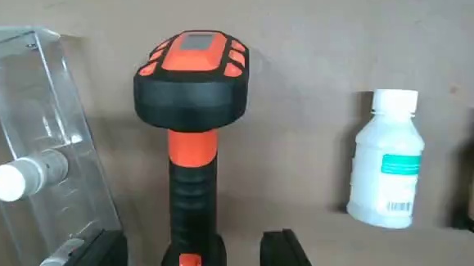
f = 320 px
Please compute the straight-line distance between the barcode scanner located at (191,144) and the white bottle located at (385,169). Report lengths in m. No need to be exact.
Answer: 0.14 m
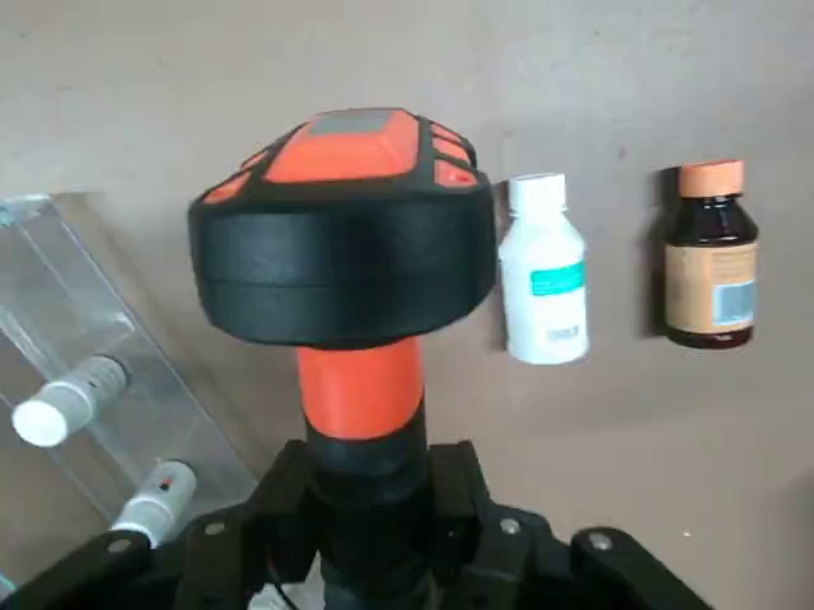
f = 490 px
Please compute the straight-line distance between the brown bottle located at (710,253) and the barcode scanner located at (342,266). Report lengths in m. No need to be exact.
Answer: 0.25 m
